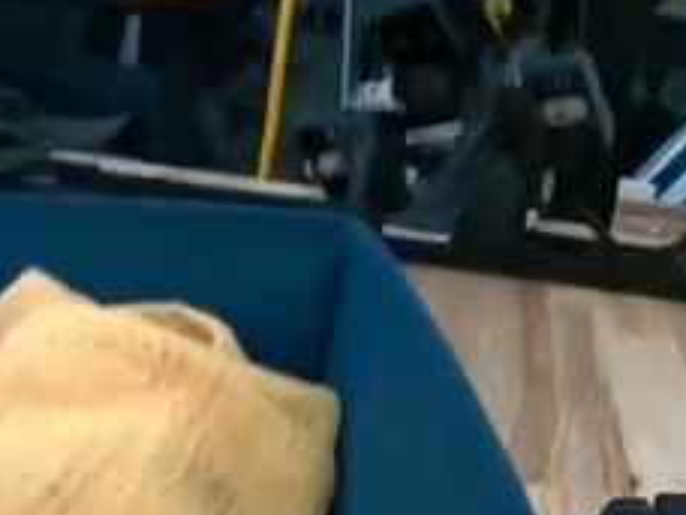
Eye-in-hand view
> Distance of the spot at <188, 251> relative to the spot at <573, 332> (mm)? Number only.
397
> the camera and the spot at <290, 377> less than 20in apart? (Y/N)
Y
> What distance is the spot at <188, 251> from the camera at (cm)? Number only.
32.1
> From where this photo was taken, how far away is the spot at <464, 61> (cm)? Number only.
53.1
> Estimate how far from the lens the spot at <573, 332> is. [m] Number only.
0.657
